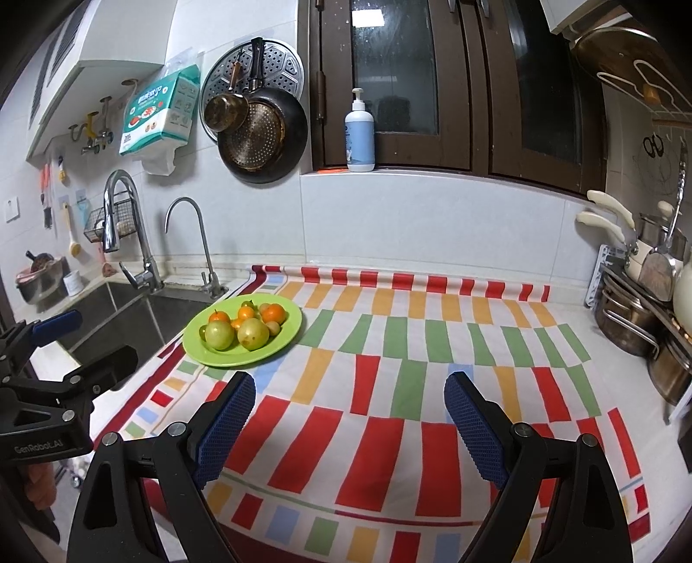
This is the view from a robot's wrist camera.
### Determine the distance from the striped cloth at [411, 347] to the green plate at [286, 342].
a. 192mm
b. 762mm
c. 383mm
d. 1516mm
a.

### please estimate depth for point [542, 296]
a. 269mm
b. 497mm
b.

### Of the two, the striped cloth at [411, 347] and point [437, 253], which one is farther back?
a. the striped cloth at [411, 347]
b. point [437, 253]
b.

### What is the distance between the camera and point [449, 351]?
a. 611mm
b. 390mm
b.

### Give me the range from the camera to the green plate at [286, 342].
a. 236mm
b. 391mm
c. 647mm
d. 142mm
b.

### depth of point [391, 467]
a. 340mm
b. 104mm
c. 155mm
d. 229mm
d.

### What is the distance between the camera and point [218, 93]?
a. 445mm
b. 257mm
a.

